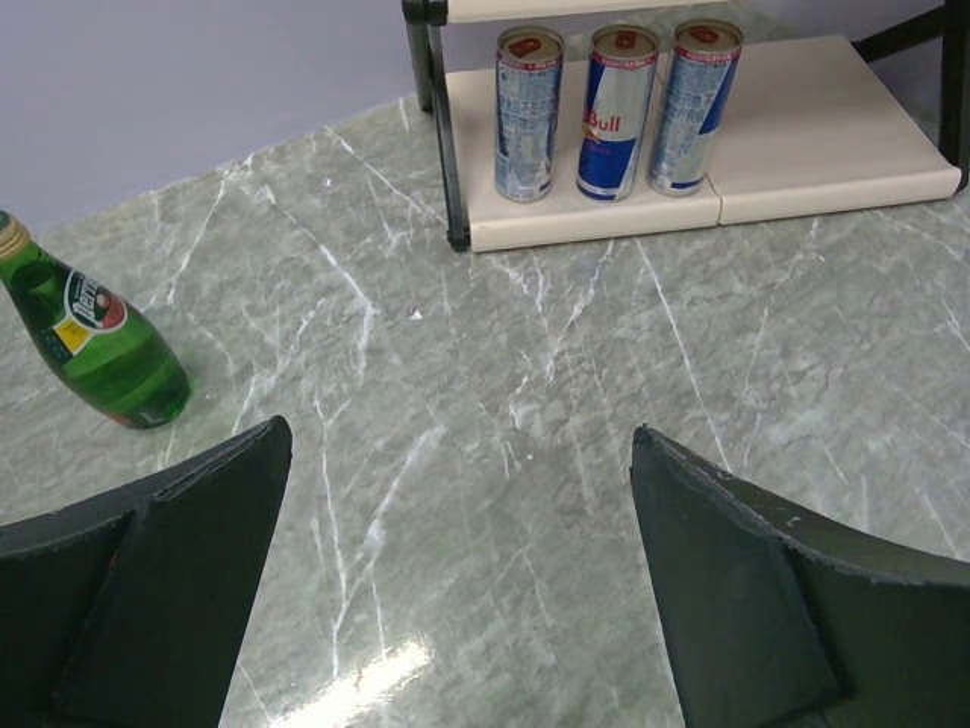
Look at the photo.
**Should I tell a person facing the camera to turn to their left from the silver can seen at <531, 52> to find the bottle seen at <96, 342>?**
no

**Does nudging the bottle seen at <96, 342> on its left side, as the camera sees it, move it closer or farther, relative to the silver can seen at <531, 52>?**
closer

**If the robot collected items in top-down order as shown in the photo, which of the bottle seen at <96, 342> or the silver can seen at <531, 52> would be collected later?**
the bottle

